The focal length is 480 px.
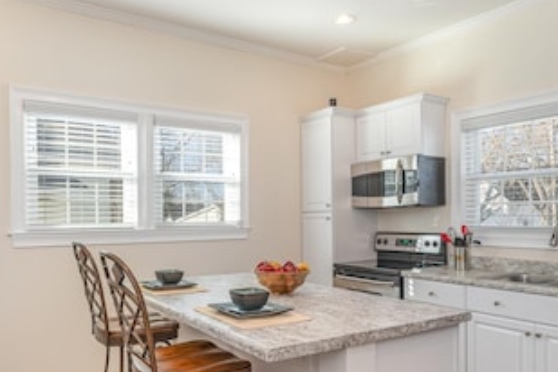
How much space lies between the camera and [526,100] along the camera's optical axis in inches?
141

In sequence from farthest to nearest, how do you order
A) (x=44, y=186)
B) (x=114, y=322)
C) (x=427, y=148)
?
(x=427, y=148) → (x=44, y=186) → (x=114, y=322)

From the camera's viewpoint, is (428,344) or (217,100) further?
(217,100)

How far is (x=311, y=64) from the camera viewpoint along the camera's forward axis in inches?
194

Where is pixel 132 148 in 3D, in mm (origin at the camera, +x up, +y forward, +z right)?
(283, 3791, -1169)

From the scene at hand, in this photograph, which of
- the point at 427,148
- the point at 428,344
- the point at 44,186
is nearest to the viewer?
the point at 428,344

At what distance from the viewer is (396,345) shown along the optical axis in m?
1.74

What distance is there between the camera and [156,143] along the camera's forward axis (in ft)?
12.8

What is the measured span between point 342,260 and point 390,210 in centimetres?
70

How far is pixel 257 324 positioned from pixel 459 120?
3016 millimetres

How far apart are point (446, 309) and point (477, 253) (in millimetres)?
2122

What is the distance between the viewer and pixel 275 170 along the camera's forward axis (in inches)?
180

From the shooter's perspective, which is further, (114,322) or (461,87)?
(461,87)

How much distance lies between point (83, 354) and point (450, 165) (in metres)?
3.30

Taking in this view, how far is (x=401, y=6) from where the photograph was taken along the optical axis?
3.73 metres

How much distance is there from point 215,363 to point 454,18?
11.1ft

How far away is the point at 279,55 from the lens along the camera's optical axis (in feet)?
15.3

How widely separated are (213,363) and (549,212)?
2820 millimetres

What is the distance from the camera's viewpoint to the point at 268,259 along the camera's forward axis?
14.6 ft

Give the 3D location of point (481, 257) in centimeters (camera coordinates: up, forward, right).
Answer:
(-58, 382, 160)

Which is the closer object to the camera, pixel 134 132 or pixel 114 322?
pixel 114 322

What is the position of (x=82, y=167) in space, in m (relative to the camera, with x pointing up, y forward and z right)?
(0.13, 3.56, -1.48)

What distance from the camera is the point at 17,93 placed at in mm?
3295
